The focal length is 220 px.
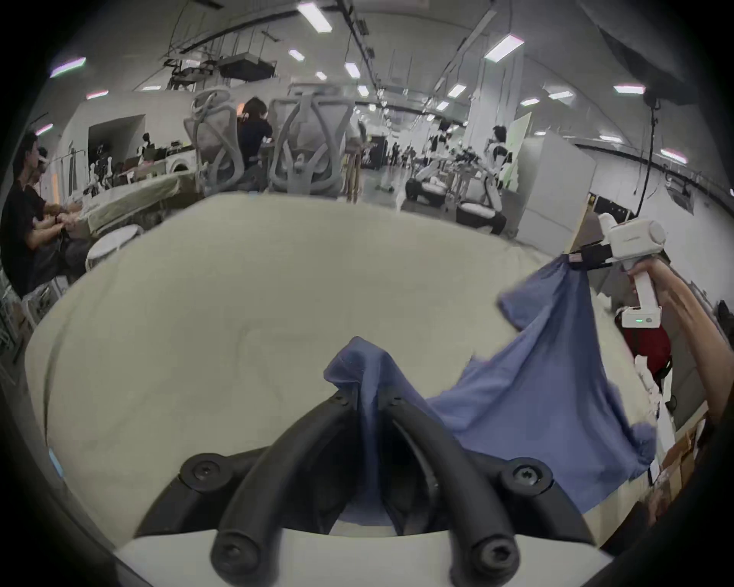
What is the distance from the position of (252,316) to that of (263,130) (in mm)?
1594

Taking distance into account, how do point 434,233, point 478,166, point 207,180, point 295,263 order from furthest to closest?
1. point 478,166
2. point 207,180
3. point 434,233
4. point 295,263

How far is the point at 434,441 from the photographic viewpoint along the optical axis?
61 mm

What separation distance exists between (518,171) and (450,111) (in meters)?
3.70

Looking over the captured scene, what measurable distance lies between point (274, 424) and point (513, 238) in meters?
3.47

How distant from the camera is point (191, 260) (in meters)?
0.39

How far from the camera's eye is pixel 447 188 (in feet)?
11.67

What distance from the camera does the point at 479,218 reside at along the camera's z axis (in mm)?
2514

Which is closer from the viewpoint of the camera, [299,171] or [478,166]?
[299,171]

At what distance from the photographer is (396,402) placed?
0.09m

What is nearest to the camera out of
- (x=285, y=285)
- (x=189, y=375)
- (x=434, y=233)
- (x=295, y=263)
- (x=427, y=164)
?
(x=189, y=375)

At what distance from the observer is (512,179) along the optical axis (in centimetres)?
263.6

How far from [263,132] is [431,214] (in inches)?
95.78

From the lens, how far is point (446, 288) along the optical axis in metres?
0.45

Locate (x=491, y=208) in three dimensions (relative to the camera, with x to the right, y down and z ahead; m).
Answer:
(1.735, -1.211, 2.592)

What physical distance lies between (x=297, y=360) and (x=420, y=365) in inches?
6.39

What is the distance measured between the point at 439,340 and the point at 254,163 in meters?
1.66

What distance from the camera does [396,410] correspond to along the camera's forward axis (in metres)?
0.08

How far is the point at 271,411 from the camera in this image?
0.20 meters

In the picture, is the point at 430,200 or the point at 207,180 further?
the point at 430,200

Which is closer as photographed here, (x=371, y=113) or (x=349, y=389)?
(x=349, y=389)

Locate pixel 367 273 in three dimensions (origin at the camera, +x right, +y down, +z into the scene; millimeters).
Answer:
(0, -42, 446)

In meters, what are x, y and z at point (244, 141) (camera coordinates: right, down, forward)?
(-0.864, -1.074, 1.119)
